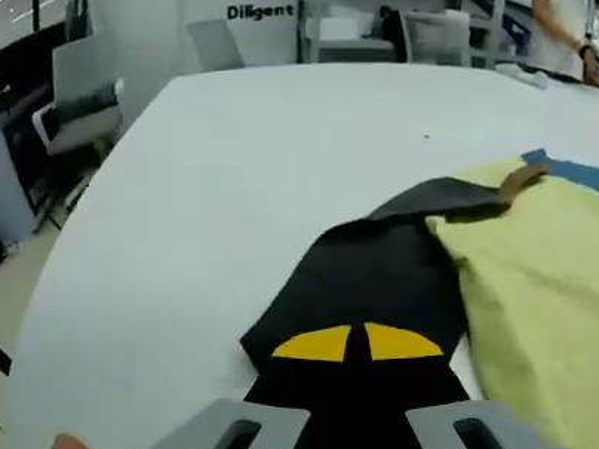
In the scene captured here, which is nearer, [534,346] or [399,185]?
[534,346]

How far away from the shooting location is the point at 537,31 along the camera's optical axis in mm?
1000

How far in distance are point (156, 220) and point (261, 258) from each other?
12.4 centimetres

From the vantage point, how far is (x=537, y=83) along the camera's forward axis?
0.80 metres

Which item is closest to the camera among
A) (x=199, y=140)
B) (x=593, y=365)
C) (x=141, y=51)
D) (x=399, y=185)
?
(x=593, y=365)

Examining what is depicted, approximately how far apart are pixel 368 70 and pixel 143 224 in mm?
757

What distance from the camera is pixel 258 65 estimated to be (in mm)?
2285

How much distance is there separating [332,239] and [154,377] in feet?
0.56

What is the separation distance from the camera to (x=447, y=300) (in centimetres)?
19.4

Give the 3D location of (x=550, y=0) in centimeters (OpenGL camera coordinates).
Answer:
(113.4, 103.4, -82.8)

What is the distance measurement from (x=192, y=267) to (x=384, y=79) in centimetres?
67.6

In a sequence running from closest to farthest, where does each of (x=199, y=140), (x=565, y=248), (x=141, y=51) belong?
(x=565, y=248)
(x=199, y=140)
(x=141, y=51)

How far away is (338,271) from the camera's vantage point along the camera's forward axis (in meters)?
0.23

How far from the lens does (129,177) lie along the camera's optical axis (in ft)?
1.19

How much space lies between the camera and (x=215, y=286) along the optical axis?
227 mm

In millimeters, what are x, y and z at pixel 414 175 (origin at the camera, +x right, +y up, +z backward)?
(129, 54, -336)

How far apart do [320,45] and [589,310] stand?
1.96 metres

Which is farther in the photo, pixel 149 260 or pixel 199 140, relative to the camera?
pixel 199 140

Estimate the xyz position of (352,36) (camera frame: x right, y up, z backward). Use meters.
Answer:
(0.301, 1.204, -1.748)

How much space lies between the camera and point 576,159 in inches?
14.33

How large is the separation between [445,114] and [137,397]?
0.59 metres

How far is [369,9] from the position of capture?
2126mm

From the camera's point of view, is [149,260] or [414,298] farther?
[149,260]
